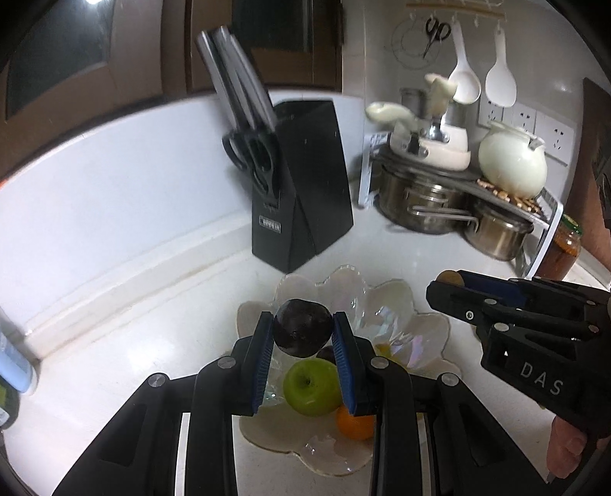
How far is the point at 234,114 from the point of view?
234mm

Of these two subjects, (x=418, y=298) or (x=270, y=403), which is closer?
(x=270, y=403)

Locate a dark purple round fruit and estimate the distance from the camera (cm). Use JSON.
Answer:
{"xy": [303, 333], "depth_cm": 10.4}

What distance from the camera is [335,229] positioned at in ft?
1.26

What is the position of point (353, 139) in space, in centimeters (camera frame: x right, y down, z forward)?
(10.5, -23.9, 47.3)

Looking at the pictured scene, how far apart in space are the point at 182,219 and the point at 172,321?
143 millimetres

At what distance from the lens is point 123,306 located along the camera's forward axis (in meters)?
0.27

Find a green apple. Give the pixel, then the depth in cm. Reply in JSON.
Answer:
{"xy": [313, 386], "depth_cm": 15.6}

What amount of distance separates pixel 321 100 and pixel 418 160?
0.22 meters

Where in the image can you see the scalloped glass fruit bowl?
(402, 305)

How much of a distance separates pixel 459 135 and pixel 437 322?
354 millimetres

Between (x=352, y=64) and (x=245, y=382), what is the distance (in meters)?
0.60

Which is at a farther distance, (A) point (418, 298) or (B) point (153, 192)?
(A) point (418, 298)

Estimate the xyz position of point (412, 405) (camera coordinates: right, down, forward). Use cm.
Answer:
(3.1, 4.4, 5.1)

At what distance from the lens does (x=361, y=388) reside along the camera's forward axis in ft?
0.21

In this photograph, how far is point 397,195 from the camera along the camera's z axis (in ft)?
1.39

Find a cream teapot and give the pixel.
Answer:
[512,162]

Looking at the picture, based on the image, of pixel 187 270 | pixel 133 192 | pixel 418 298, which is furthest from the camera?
pixel 187 270

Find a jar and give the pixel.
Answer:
[561,247]

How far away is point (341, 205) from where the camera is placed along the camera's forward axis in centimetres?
36.7

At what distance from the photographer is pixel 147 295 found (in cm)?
29.0

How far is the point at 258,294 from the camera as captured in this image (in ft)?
1.01

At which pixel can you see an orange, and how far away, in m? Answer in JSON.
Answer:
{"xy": [353, 424], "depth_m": 0.133}
